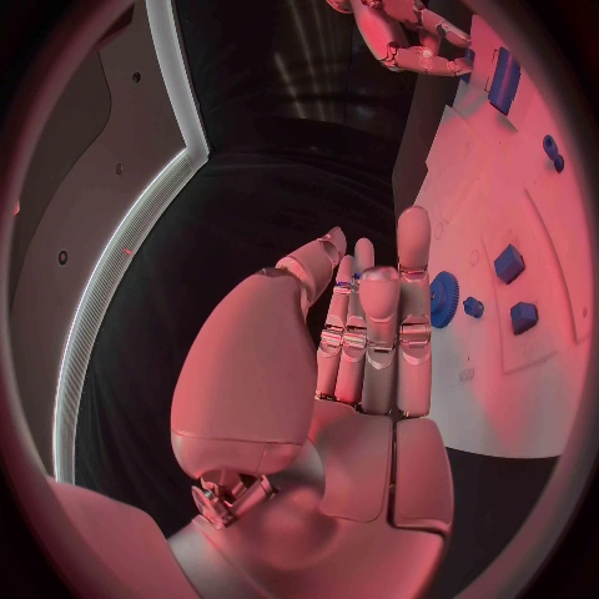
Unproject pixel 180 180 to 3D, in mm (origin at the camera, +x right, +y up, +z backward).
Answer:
(-1069, 847, -1125)

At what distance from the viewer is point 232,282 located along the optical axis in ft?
2.650

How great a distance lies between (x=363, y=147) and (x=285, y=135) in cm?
51.6

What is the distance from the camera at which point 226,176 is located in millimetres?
1071

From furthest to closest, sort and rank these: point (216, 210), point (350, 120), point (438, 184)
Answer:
1. point (216, 210)
2. point (350, 120)
3. point (438, 184)

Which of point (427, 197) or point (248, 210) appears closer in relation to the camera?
point (427, 197)

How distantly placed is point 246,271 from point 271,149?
80.6 cm

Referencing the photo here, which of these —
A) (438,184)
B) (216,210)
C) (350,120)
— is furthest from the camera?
(216,210)

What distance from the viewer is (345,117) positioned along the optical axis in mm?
727

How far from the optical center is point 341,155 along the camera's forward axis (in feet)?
3.065

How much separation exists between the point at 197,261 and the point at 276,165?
0.727 m

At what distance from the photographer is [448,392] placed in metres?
0.148

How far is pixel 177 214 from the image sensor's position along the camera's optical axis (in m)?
1.045

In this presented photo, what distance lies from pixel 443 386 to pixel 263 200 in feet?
3.476

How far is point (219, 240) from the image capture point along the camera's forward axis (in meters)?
0.907

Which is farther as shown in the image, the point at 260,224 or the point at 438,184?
the point at 260,224

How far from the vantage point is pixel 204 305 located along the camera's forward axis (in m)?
0.800

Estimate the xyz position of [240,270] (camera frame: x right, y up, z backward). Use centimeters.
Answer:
(-31.8, 12.8, -83.3)

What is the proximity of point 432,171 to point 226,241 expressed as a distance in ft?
3.129

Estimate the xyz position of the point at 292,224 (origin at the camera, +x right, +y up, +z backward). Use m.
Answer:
(-0.054, 0.332, -0.881)

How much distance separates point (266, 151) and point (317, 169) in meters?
0.436

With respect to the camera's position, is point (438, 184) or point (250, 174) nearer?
point (438, 184)

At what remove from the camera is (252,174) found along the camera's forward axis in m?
1.036
